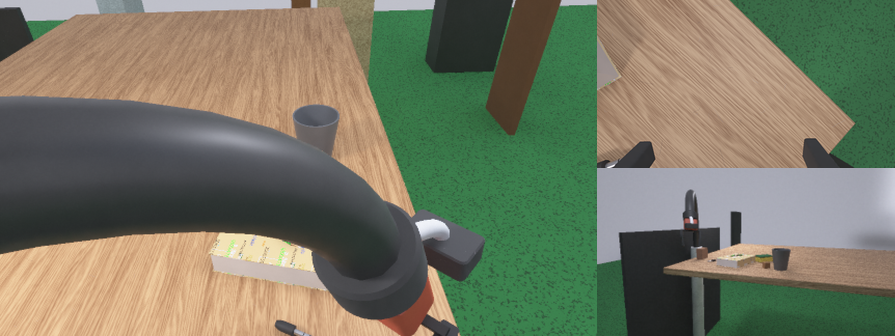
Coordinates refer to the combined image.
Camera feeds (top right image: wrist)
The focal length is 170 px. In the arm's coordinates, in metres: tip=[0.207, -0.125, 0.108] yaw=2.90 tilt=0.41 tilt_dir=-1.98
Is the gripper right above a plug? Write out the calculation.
Plug: at (607, 163)
Spot straight below the gripper: (731, 121)
Error right in the picture ≈ -0.113 m
Error up in the picture ≈ -0.034 m
Picture right, in the arm's axes = (cos(yaw), sin(yaw)) = (cos(2.90), sin(2.90)) = (-0.971, 0.239)
Picture up, in the arm's axes = (-sin(yaw), cos(yaw)) = (-0.239, -0.971)
Move = error right * picture right + error up * picture up = -0.113 * (-0.971, 0.239) + (-0.034) * (-0.239, -0.971) = (0.118, 0.006) m
New position = tip + move = (0.207, -0.125) + (0.118, 0.006) = (0.325, -0.119) m
Length of the move = sqrt(0.118^2 + 0.006^2) = 0.118 m
Lined up (within 0.02 m)? 0.118 >= 0.02, so no
